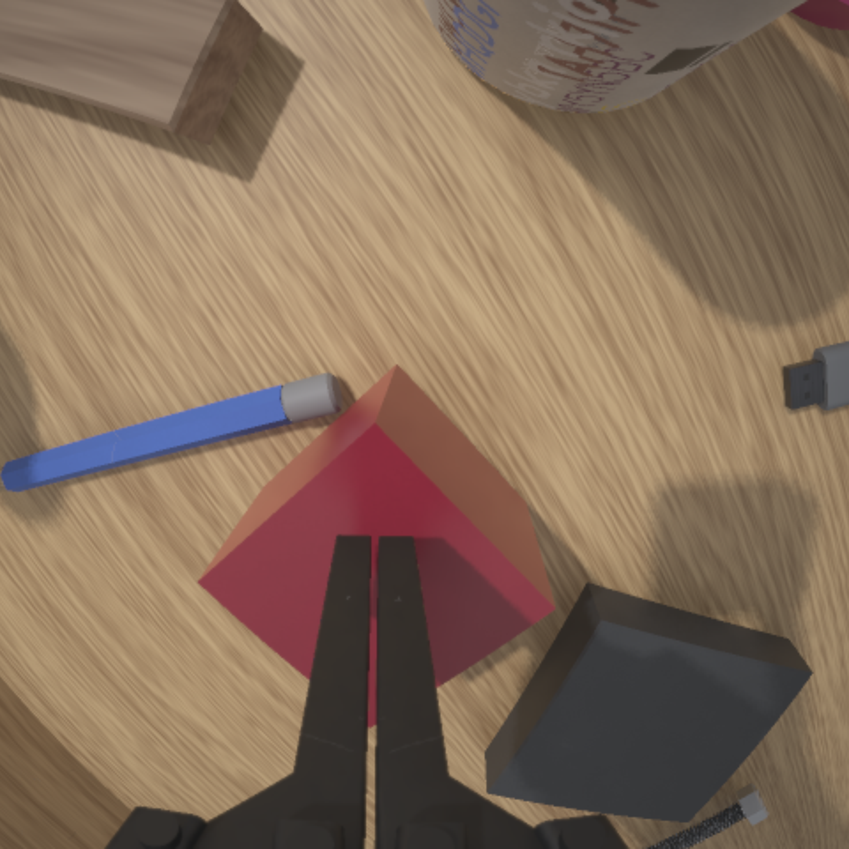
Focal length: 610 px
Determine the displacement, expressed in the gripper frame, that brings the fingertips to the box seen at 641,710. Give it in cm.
8 cm to the right, 8 cm down, 2 cm forward
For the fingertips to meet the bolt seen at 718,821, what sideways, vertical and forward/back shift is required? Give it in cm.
14 cm to the right, 16 cm down, 2 cm forward
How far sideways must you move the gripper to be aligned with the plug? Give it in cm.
13 cm to the right
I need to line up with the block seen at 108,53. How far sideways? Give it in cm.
6 cm to the left
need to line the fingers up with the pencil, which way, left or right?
Left
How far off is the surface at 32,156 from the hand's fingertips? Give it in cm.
~16 cm
